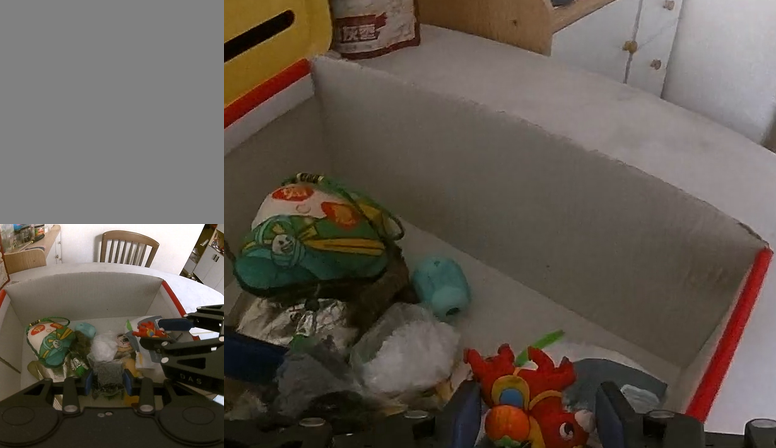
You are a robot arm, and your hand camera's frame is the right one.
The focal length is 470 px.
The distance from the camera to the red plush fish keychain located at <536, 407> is 13 cm.
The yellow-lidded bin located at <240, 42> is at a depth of 36 cm.
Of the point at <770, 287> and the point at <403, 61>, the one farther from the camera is the point at <403, 61>.
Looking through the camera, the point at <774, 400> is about 23 cm away.
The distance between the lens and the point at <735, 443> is 8 cm.
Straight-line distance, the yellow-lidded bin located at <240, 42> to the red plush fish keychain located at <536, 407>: 41 cm.
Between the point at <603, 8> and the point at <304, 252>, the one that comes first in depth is the point at <304, 252>.
